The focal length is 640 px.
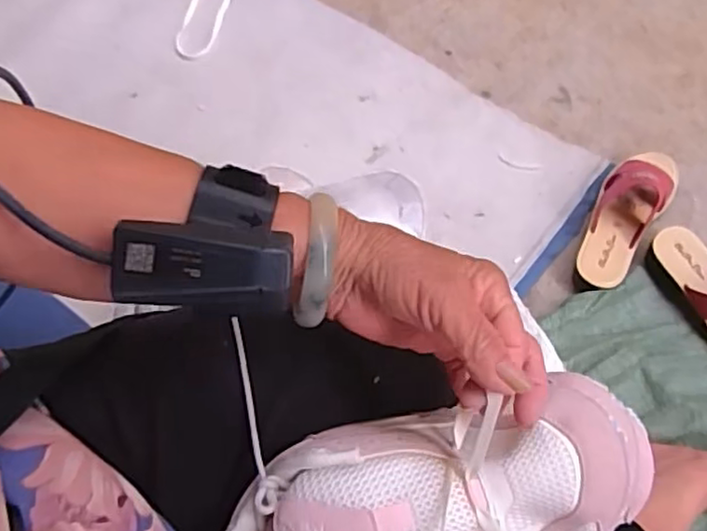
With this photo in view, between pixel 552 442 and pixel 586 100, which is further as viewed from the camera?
pixel 586 100

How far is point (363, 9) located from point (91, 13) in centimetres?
49.2

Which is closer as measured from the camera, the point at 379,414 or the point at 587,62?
the point at 379,414

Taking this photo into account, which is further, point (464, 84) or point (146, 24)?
point (146, 24)

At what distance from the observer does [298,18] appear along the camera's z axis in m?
1.05

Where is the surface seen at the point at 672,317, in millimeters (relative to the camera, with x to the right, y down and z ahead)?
(404, 66, 774)

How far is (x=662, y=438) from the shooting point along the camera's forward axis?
694 mm

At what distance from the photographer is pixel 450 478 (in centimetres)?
34.3

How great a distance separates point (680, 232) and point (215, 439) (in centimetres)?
65.8

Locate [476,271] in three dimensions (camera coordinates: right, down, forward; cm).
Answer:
(6.1, 0.3, 31.1)

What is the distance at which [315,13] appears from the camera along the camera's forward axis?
3.438ft

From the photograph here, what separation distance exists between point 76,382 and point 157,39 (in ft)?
2.92

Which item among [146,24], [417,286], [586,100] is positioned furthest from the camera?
[146,24]

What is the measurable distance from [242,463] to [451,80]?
2.392ft

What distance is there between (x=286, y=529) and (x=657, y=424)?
0.53 m

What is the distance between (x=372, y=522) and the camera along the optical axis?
0.33m

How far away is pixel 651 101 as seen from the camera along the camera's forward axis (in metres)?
0.92

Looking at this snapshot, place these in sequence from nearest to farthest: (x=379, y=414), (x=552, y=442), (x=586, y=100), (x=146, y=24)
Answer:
(x=552, y=442), (x=379, y=414), (x=586, y=100), (x=146, y=24)

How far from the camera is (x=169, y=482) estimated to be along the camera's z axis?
0.37 m

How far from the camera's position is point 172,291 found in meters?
0.26

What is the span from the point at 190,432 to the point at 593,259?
0.58 metres

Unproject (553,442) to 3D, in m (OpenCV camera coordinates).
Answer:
(0.113, 0.100, 0.346)

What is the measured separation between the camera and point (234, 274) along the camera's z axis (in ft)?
0.84
